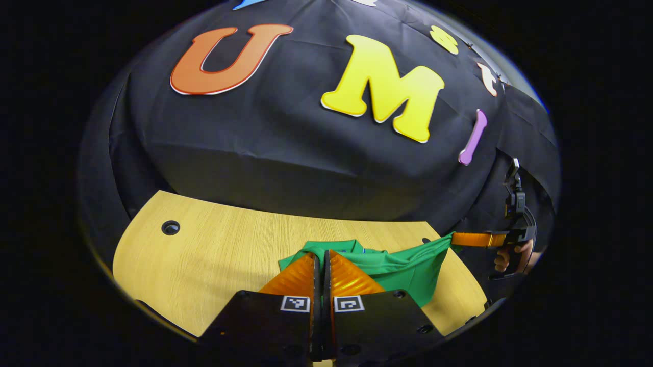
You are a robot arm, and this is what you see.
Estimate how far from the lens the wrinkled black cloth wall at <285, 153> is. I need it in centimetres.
Looks like 35.6 centimetres.
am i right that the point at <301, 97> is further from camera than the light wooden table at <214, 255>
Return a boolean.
true
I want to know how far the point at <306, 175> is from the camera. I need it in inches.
Close to 15.6 inches.
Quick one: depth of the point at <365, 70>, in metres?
Estimated at 0.283 metres.
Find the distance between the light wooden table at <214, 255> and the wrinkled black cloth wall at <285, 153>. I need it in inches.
About 11.9 inches.
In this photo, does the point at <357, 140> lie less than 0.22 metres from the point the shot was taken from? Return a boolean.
false
